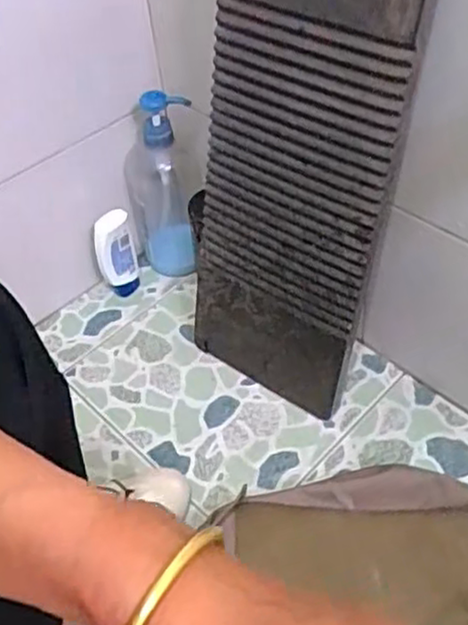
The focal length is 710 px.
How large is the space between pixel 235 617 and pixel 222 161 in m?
0.54

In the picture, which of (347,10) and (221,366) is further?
(221,366)

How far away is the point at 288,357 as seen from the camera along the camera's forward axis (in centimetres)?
77.4

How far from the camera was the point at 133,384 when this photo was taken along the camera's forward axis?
0.84 m

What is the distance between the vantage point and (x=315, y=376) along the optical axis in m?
0.76

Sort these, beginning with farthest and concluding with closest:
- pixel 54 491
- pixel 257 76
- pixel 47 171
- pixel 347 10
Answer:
pixel 47 171 → pixel 257 76 → pixel 347 10 → pixel 54 491

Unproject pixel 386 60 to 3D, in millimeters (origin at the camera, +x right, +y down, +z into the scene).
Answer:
(119, -196, 537)

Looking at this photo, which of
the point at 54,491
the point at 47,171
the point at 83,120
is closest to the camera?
the point at 54,491

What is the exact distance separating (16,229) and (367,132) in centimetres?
49.0

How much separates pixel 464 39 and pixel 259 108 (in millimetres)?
193

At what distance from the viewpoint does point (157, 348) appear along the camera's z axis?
2.862ft

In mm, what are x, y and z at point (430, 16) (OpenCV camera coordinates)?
(144, -216, 503)

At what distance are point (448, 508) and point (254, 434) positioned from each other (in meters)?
0.22

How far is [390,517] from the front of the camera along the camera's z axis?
0.68 m

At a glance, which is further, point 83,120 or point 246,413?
point 83,120

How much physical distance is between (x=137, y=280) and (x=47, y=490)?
0.70 meters

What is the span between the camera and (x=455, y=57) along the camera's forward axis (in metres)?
0.53

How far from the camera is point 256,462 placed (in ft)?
2.52

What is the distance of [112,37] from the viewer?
37.64 inches

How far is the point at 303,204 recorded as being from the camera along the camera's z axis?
2.170ft

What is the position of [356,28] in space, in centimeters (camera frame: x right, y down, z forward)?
(9.6, -22.2, 54.0)

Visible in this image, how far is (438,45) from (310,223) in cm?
20.0

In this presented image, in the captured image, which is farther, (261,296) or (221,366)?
(221,366)
